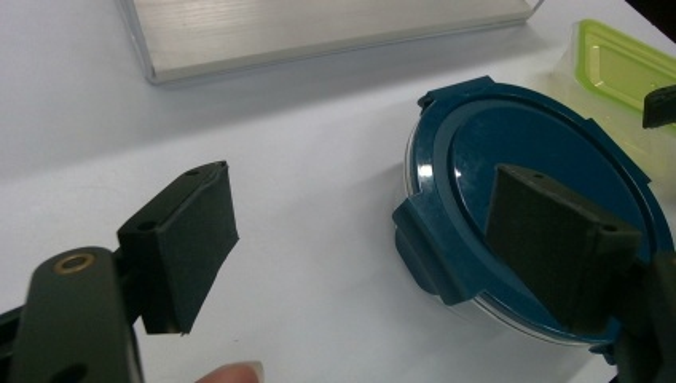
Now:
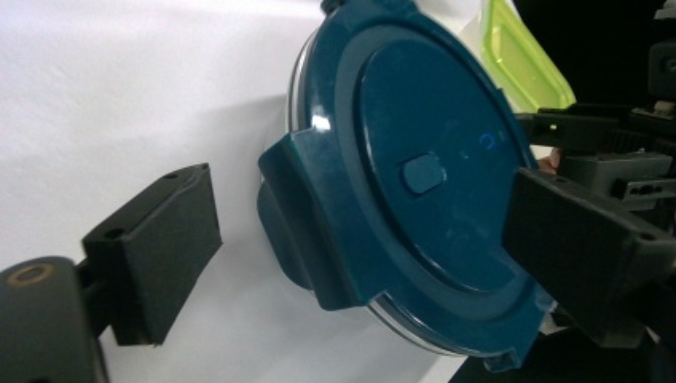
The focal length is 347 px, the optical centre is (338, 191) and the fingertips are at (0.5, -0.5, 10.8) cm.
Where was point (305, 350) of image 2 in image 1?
[448, 350]
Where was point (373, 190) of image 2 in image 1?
[469, 224]
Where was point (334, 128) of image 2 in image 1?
[437, 188]
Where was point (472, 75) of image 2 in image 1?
[554, 116]
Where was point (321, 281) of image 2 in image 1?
[442, 287]
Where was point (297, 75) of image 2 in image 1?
[407, 155]
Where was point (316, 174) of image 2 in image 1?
[427, 219]
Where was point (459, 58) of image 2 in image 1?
[540, 106]
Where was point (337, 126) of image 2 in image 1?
[439, 186]
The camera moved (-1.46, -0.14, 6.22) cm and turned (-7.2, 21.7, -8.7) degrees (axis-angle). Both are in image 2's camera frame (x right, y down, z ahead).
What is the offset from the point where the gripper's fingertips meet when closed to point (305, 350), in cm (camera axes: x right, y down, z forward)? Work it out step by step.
Match in image 1: (448, 350)
Lens distortion: small
Corrected for the turn = (448, 350) rotated by (7.2, -21.7, 8.7) degrees = (292, 299)
Disparity in y = 299 - 350 = -51 px
Pixels from centre = 299 - 191 = 108 px
Depth = (focal length * move down - pixels from centre * move ahead) / disparity = (347 * (-0.14) - 108 * 6.22) / (-51) = (-48.58 - 671.76) / (-51) = -720.34 / (-51) = 14.1 cm
Right of the camera = (x - centre x) * depth / focal length = (305 - 338) * 14.1 / 347 = -1.3 cm
Down from the camera = (y - centre y) * depth / focal length = (350 - 191) * 14.1 / 347 = 6.5 cm
From the fingertips = (right, down, depth) - fingertips = (-1.3, 6.5, 14.1) - (0.5, -0.5, 10.8) = (-1.8, 7.0, 3.3) cm
Would the fingertips close on that exact spot? no
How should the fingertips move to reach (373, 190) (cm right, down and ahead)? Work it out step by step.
Match in image 1: (469, 224)
Lens distortion: small
Corrected for the turn = (469, 224) rotated by (7.2, -21.7, 8.7) degrees = (329, 188)
Disparity in x = 329 - 373 = -44 px
Pixels from centre = 329 - 338 = -9 px
Depth = (focal length * move right - pixels from centre * move ahead) / disparity = (347 * (-1.46) - (-9) * 6.22) / (-44) = (-506.62 - (-55.98)) / (-44) = -450.64 / (-44) = 10.2 cm
Right of the camera = (x - centre x) * depth / focal length = (373 - 338) * 10.2 / 347 = 1.0 cm
Down from the camera = (y - centre y) * depth / focal length = (190 - 191) * 10.2 / 347 = 0.0 cm
From the fingertips = (right, down, depth) - fingertips = (1.0, 0.0, 10.2) - (0.5, -0.5, 10.8) = (0.5, 0.5, -0.6) cm
Would the fingertips close on that exact spot? yes
